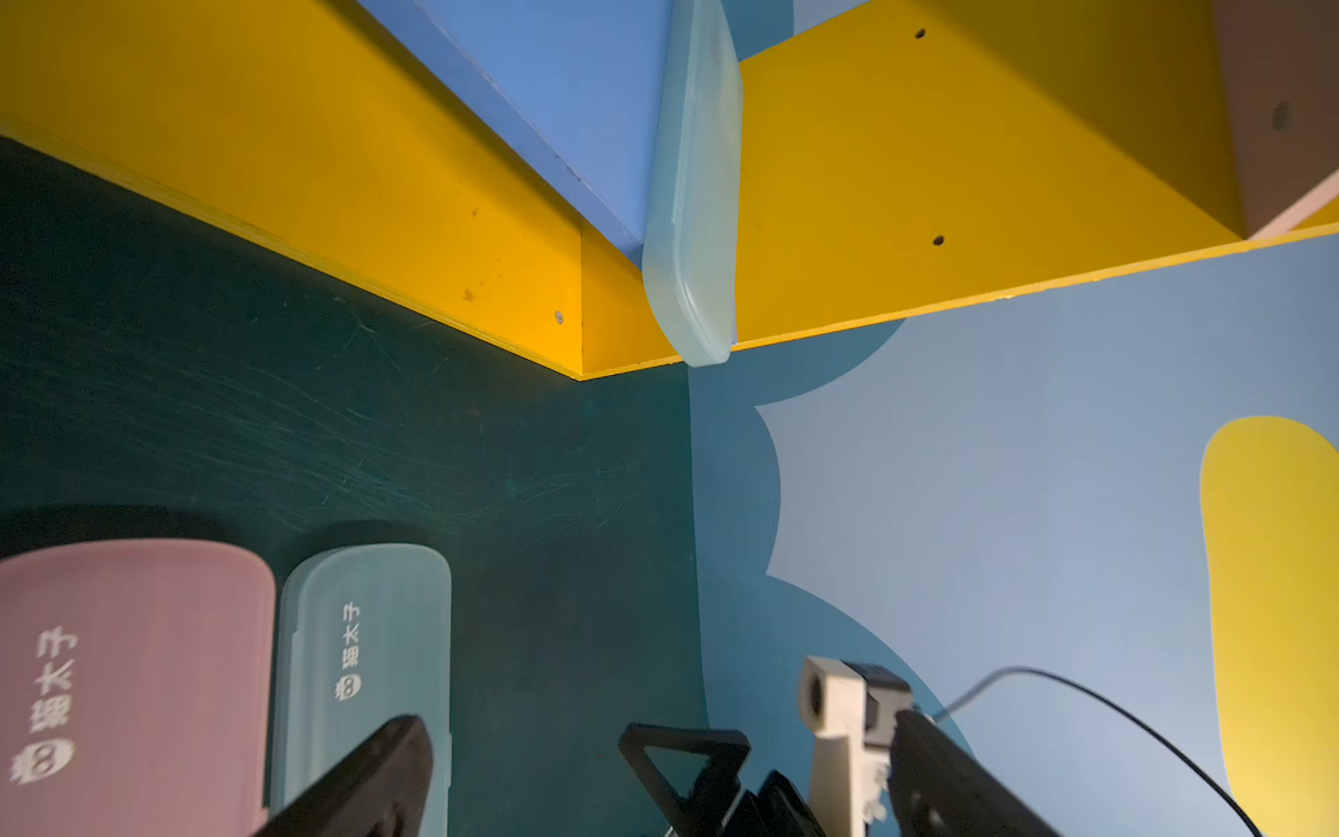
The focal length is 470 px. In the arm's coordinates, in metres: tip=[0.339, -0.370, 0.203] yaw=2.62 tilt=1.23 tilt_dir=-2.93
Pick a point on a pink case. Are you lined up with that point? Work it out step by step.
Pink case: at (137, 626)
Going straight down, the gripper lands at: (223, 653)
Gap right in the picture ≈ -0.025 m
Gap up in the picture ≈ 0.011 m
Picture right, in the arm's axes = (cos(yaw), sin(yaw)) = (cos(2.62), sin(2.62)) = (-0.867, 0.498)
Picture up, in the arm's axes = (-sin(yaw), cos(yaw)) = (-0.498, -0.867)
Move = gap right × picture right + gap up × picture up = -0.025 × (-0.867, 0.498) + 0.011 × (-0.498, -0.867) = (0.016, -0.022) m
New position = tip + move = (0.339, -0.370) + (0.016, -0.022) = (0.355, -0.392) m
Distance to move = √(0.016² + (-0.022)²) = 0.027 m
Lined up (within 0.02 m)? 0.027 ≥ 0.02, so no
